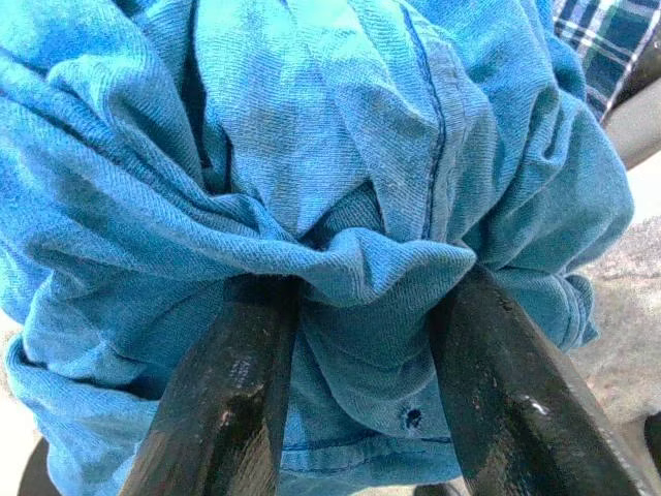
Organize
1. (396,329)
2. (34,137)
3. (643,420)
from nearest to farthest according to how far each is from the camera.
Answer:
(34,137) < (396,329) < (643,420)

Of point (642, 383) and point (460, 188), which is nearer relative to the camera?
point (460, 188)

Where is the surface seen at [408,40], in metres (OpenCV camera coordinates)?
(0.013, -0.037, 0.074)

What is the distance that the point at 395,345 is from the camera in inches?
3.43

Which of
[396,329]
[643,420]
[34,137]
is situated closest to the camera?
[34,137]

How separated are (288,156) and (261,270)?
21mm

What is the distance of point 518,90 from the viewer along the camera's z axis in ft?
0.27

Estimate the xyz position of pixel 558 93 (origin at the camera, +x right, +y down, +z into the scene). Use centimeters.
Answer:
(4.5, -3.1, 8.4)

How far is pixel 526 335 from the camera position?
0.07 metres

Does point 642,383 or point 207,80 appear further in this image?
point 642,383

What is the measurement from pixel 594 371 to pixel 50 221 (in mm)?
743

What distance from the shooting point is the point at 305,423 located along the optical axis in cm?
10.4

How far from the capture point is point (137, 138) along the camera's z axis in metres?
0.07

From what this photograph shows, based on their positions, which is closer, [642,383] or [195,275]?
[195,275]

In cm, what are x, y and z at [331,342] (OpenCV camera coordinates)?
(0.0, 2.0, 9.0)

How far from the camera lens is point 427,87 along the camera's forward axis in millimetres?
74

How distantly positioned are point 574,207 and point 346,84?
62 millimetres

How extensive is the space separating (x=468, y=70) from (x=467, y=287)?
0.141ft

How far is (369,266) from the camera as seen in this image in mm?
71

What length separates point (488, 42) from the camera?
0.273 feet

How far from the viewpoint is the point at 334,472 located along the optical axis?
0.347ft

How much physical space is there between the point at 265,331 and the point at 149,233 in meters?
0.03

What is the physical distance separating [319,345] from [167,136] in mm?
52
